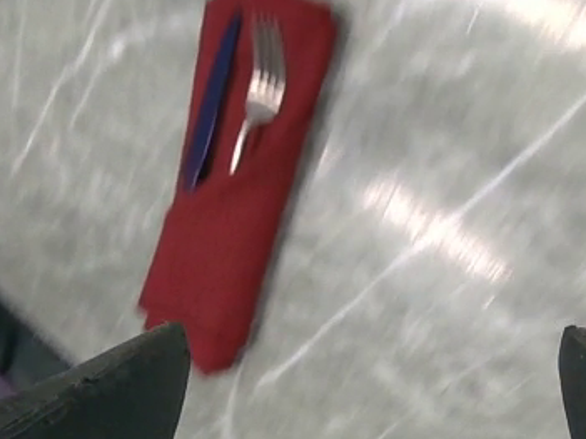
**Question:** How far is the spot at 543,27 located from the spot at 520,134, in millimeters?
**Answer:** 54mm

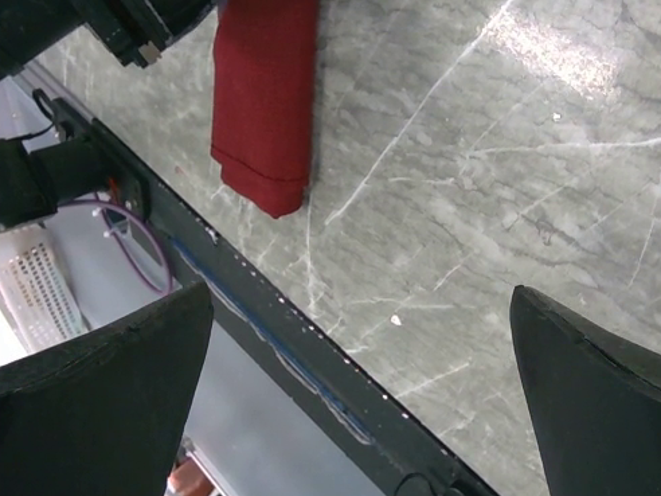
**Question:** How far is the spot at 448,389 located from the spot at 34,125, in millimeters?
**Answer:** 710mm

